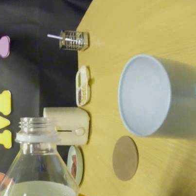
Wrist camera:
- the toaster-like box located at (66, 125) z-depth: 492mm
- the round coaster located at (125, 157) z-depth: 325mm
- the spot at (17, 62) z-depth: 741mm
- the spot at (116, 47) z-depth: 435mm
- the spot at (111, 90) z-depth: 451mm
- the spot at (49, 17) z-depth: 803mm
